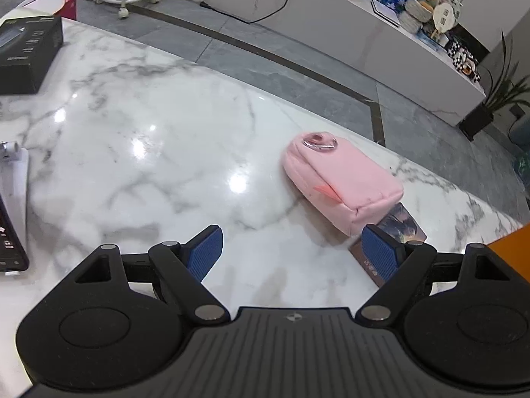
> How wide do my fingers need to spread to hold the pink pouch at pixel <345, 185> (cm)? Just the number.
11.8
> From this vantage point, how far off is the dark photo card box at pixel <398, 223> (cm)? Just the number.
29.5
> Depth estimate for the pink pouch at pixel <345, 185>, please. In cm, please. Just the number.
24.1
